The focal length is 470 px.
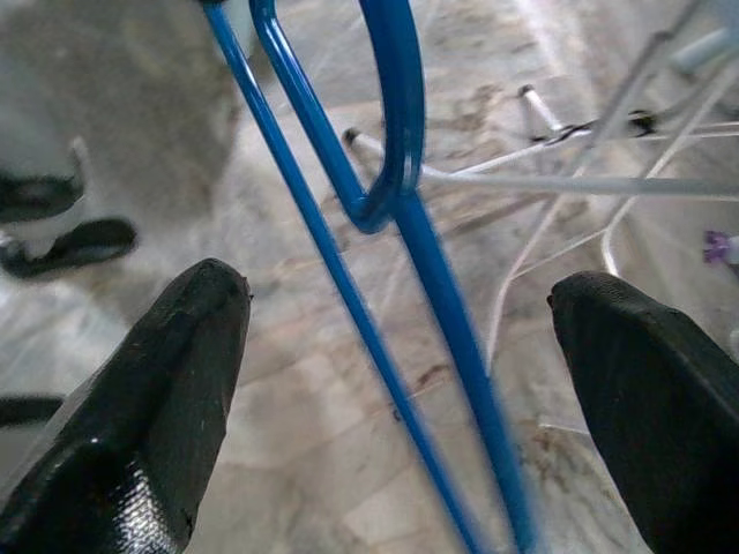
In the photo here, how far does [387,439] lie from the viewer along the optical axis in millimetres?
852

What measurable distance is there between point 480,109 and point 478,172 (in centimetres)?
17.1

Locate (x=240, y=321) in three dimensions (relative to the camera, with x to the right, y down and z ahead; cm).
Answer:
(-2.5, 0.9, 9.0)

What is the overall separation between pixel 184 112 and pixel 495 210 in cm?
67.3

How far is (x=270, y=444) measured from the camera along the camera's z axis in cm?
77.9

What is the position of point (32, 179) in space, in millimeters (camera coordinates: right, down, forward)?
(-274, -76, 376)

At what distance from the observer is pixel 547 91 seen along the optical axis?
1.197 meters

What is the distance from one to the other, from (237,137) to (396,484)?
702 millimetres

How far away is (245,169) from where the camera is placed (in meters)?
0.857

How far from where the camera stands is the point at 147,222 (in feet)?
2.526

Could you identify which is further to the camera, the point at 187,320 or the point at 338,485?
the point at 338,485

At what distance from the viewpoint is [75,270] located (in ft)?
2.338

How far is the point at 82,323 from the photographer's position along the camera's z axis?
70.1 cm

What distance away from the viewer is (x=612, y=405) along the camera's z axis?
0.078m

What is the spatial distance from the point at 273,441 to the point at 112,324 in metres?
0.318

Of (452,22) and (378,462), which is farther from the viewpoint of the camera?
(452,22)

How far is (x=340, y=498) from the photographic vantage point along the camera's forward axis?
803 mm

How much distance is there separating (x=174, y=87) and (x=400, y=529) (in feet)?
2.963

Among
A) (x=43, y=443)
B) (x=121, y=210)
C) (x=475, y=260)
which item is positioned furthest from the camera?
(x=475, y=260)

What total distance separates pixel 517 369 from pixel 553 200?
1.310 ft

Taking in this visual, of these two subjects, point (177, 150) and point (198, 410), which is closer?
point (198, 410)

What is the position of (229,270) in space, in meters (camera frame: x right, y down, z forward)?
(-0.027, 0.000, 0.090)

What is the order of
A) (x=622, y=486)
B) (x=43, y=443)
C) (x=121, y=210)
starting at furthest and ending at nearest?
1. (x=121, y=210)
2. (x=622, y=486)
3. (x=43, y=443)
